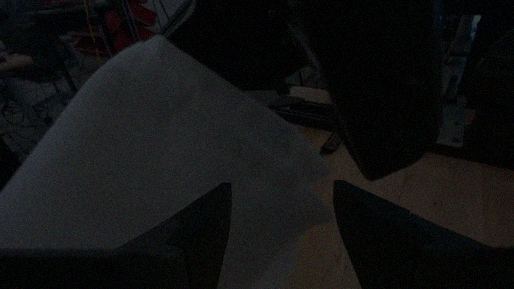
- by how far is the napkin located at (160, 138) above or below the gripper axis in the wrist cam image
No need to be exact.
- 2 centimeters up
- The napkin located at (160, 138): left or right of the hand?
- left
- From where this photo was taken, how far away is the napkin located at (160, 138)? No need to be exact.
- around 11 centimeters
